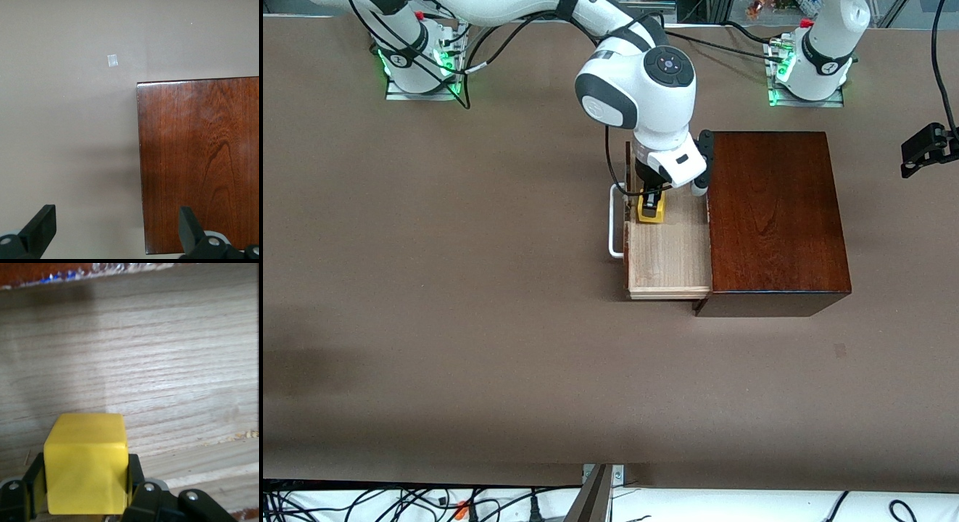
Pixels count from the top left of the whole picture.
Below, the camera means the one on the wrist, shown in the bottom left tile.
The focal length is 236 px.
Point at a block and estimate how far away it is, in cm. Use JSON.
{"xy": [86, 462], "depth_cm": 13.9}
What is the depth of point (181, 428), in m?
0.218
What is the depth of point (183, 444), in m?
0.222
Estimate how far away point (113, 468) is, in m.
0.139
